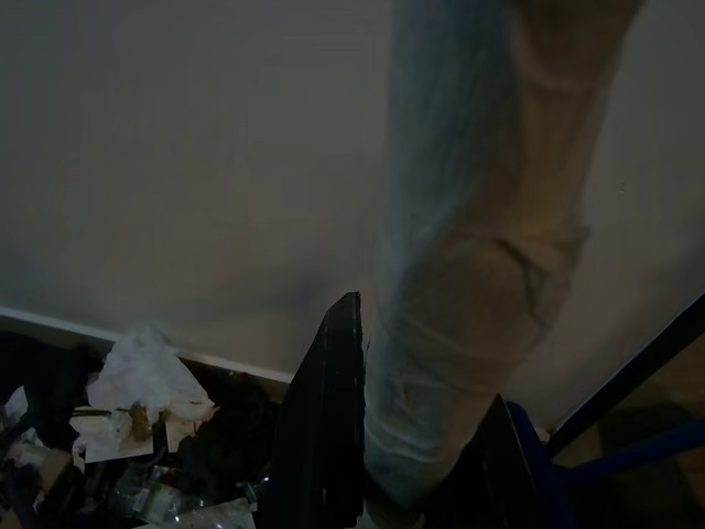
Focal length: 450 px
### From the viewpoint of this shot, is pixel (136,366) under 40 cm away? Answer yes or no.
No

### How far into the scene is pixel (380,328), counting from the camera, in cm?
6.2 cm

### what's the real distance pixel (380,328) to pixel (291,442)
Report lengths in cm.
2.2 cm

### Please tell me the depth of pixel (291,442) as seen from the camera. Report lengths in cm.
6.7 cm

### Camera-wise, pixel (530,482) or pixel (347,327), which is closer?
Pixel (530,482)

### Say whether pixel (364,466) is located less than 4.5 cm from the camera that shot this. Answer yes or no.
No

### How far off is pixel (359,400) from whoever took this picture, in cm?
6.8 cm

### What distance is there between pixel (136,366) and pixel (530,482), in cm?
69.1 cm

